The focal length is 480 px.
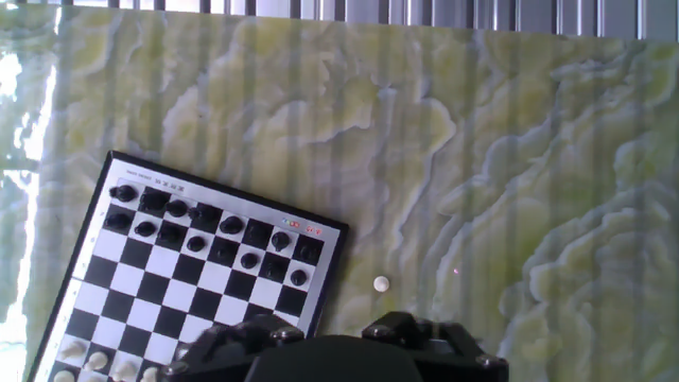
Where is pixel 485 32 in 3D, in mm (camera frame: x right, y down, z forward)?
(129, -140, 436)

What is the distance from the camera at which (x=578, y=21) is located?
1.447 feet

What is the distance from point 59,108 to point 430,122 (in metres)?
0.322

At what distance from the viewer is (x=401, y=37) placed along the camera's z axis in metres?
0.432

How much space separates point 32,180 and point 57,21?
14.0 centimetres

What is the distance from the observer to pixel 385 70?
0.430 metres

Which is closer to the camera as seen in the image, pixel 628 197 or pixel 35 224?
pixel 35 224

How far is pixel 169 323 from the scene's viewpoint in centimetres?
39.5

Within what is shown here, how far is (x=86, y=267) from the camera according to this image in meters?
0.394

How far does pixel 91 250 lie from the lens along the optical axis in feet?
1.297

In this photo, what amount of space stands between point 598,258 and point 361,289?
21.6 cm

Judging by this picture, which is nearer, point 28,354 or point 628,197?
point 28,354

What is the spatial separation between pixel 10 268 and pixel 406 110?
36.6 cm

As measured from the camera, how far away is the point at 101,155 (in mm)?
414

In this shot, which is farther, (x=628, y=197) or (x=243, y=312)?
(x=628, y=197)

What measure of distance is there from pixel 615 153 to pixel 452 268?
7.22 inches

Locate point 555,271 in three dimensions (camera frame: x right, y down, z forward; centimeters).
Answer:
(19.1, 7.6, 43.1)

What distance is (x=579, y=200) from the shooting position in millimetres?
435

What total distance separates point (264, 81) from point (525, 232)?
0.270 m

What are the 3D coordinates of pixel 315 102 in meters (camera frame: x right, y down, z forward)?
(-0.024, -0.075, 0.426)

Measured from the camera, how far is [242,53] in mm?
424
